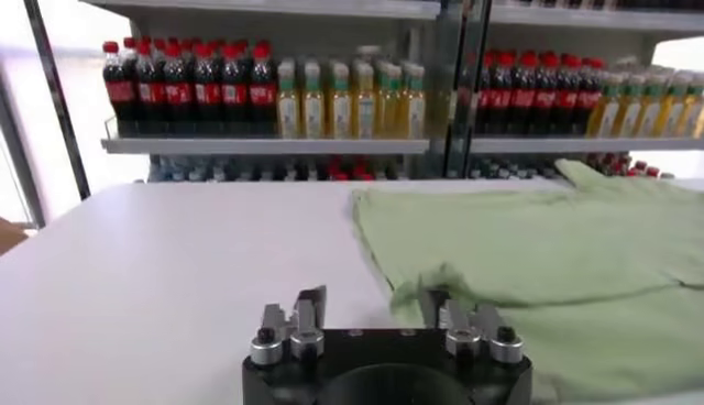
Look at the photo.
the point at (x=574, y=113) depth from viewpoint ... 1.122 meters
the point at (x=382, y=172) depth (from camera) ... 1.228 meters
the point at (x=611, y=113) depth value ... 1.122 meters
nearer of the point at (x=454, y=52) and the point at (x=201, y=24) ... the point at (x=454, y=52)
